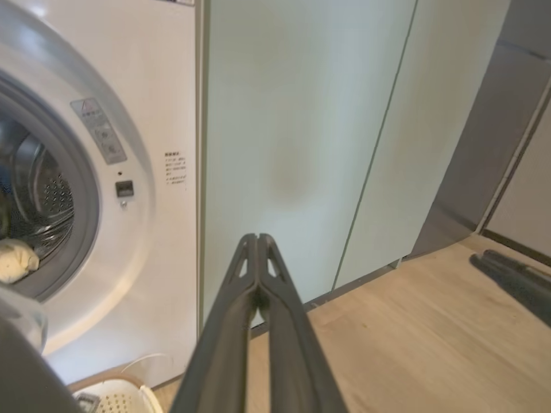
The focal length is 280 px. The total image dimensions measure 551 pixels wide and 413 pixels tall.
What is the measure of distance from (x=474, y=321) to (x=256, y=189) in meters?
0.914

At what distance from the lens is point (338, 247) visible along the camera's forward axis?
2.449 ft

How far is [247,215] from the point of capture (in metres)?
0.488

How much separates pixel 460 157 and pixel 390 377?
2.360 feet

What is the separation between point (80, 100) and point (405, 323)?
989 mm

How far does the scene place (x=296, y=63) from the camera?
40.0 centimetres

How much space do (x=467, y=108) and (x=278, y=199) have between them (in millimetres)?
680

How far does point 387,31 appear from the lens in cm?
47.4

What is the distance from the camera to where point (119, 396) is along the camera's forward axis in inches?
18.21

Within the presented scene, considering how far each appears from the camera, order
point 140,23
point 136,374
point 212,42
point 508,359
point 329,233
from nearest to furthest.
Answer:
point 140,23, point 212,42, point 136,374, point 329,233, point 508,359

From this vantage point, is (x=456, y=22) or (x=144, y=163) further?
(x=456, y=22)

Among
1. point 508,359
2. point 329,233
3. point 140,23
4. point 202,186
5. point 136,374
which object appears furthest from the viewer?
point 508,359

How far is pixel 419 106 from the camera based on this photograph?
2.188ft

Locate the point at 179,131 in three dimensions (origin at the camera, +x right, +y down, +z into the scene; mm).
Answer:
(-121, -95, 344)

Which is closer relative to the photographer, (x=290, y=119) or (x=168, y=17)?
(x=168, y=17)

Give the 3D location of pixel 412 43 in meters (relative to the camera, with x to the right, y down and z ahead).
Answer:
(0.260, -0.309, 0.531)

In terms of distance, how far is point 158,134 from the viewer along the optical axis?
0.331 m

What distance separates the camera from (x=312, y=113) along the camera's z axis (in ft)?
1.537

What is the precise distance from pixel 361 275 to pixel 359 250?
139 mm

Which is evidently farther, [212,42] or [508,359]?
[508,359]

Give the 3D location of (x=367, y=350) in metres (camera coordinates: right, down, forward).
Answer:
(0.251, 0.396, 0.786)

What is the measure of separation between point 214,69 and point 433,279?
113.0cm

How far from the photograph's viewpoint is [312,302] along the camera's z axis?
821 millimetres
